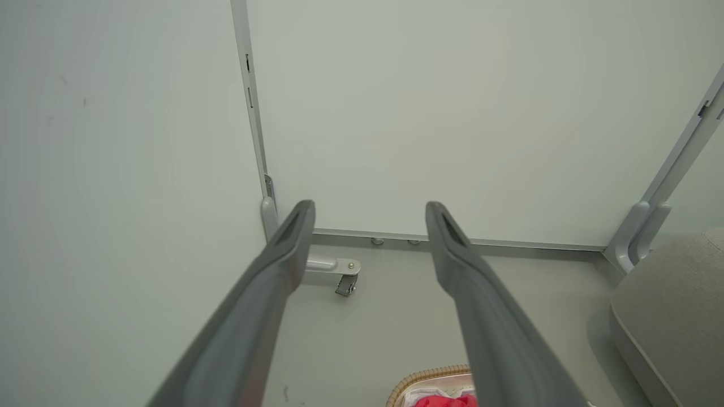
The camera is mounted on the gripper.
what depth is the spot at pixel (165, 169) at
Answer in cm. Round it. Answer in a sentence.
The spot at pixel (165, 169) sits about 28 cm away.
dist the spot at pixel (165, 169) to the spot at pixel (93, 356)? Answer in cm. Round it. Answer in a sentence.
It comes to 17 cm.
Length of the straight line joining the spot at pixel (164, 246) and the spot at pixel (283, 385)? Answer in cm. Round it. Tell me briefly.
Estimated: 38 cm.
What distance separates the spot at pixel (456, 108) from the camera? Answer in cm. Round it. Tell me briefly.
57 cm.
